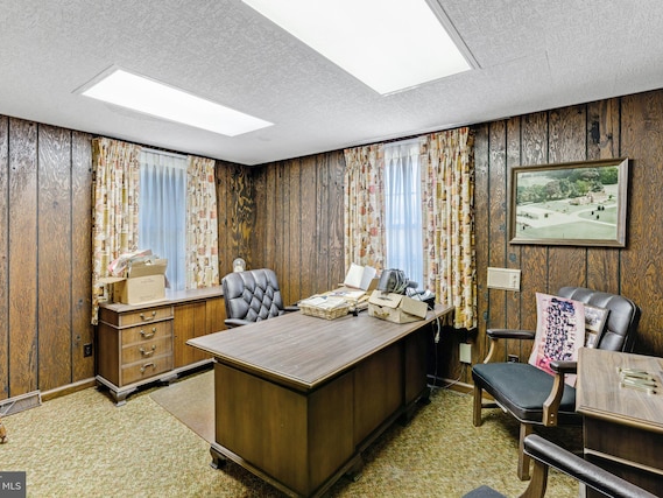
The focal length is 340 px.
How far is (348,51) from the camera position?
1897 millimetres

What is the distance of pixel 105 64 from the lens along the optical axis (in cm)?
187

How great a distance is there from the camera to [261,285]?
10.8 ft

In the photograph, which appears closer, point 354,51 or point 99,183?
point 354,51

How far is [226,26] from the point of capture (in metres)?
1.57

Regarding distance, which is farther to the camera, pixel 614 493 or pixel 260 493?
pixel 260 493

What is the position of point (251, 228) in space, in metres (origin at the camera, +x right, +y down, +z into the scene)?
(-1.16, -0.30, 4.81)

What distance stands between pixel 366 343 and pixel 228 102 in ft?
6.38

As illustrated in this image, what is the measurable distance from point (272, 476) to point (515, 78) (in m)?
2.74

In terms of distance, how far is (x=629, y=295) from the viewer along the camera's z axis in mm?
2516

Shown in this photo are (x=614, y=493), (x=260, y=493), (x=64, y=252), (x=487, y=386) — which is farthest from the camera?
(x=64, y=252)

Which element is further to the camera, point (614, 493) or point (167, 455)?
point (167, 455)

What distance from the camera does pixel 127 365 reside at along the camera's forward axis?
2968 millimetres

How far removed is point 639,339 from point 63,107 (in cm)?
451

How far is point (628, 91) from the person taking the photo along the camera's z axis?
2418 mm

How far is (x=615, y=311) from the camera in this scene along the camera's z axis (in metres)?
2.23

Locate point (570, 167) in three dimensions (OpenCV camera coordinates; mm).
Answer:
(1818, -623, 2675)

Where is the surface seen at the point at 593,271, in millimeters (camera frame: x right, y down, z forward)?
(1959, 166, 2632)

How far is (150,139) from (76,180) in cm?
78

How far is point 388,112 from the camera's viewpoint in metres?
2.73

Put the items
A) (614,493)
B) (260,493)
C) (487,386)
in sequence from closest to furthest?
(614,493) → (260,493) → (487,386)

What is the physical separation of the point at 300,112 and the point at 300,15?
1.14m

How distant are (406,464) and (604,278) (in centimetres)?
196
